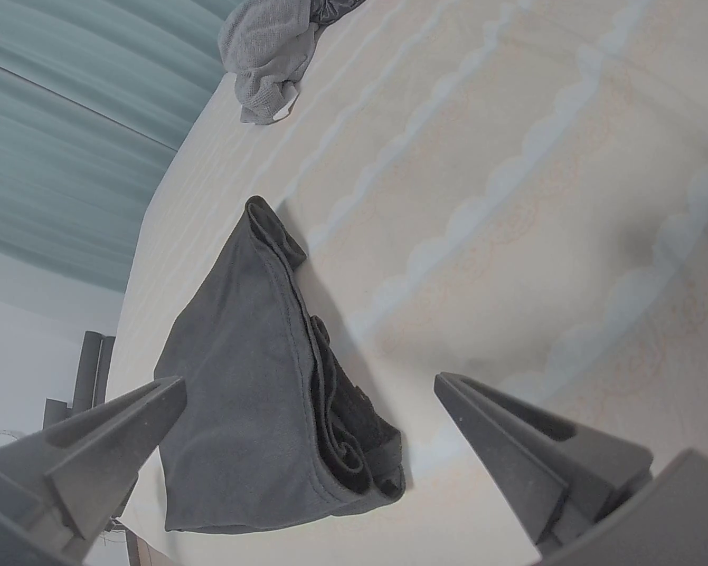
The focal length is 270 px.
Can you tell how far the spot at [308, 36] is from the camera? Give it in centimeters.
~30.2 cm

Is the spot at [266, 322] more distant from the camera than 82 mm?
yes

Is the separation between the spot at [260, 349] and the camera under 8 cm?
no

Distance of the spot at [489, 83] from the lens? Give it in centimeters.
~13.3 cm

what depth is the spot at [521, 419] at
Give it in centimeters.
~6.5 cm

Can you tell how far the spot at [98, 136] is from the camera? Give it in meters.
~0.975 m

